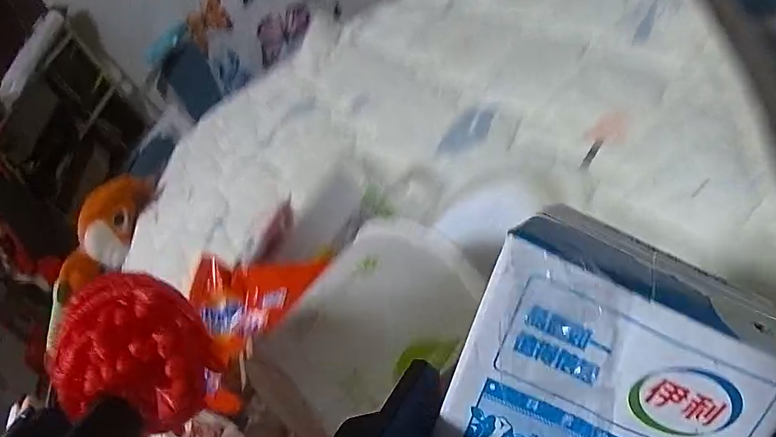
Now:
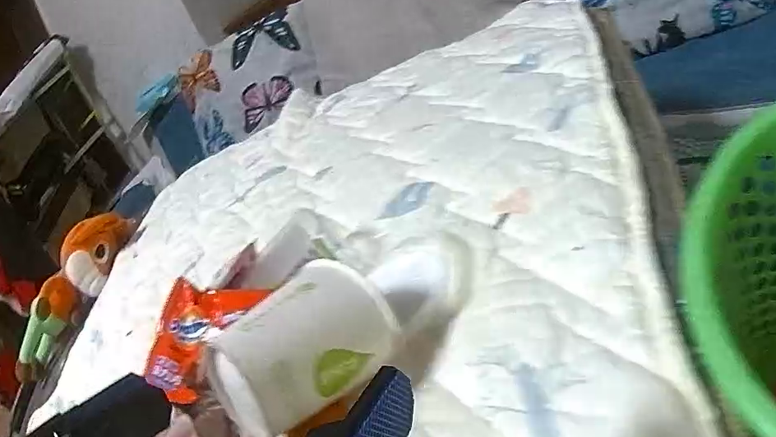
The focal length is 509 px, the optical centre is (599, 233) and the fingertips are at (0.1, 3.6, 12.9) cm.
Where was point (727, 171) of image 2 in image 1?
out of view
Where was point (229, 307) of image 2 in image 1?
[268, 286]
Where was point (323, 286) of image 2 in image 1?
[386, 261]
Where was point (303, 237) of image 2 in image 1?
[349, 190]
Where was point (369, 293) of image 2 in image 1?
[444, 260]
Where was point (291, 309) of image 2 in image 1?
[349, 294]
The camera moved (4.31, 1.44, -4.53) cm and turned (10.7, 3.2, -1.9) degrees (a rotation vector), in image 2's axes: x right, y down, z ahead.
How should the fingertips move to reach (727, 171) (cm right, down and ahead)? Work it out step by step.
Match in image 1: out of view, so can't triangulate
Depth by eye ≈ 27.2 cm
Right of the camera ≈ 7.1 cm
Down from the camera ≈ -3.4 cm
From the fingertips = (right, down, depth) - fingertips = (7.1, -3.4, 27.2) - (0.1, 3.6, 12.9) = (7.0, -7.0, 14.3) cm
Between the fingers? no
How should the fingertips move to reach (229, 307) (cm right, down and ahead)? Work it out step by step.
Match in image 1: (268, 286)
Lens distortion: too large to triangulate
Depth by eye ≈ 23.7 cm
Right of the camera ≈ -21.6 cm
Down from the camera ≈ 4.3 cm
From the fingertips = (right, down, depth) - fingertips = (-21.6, 4.3, 23.7) - (0.1, 3.6, 12.9) = (-21.7, 0.7, 10.8) cm
Between the fingers? no
